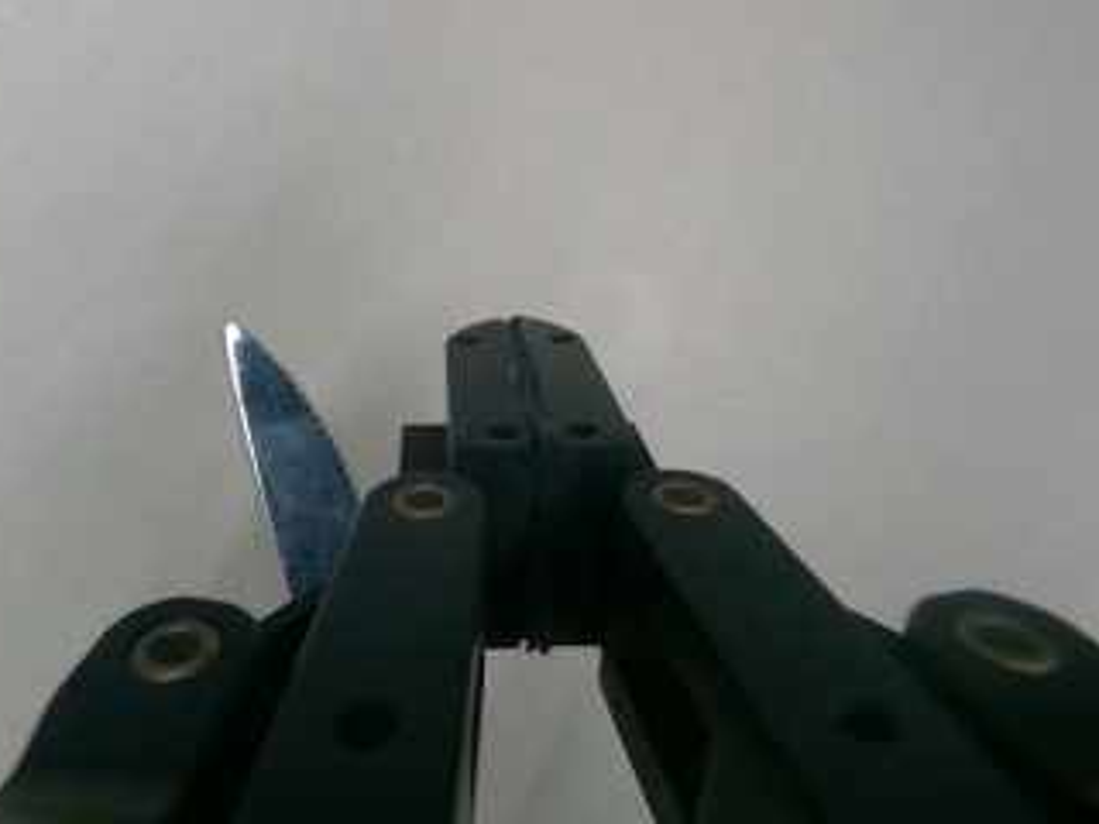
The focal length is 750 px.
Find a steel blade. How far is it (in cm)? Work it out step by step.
Pixel: (307, 492)
Endpoints: (252, 463), (327, 439)
Size in the image = sqrt((327 - 252)^2 + (463 - 439)^2) = 79 px
True size: about 1.3 cm
Depth = focal length * true size / size in the image = 750 * 1.3 / 79 = 12.3 cm
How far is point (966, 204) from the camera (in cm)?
15.2
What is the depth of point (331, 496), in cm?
12.4
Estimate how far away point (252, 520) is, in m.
0.123
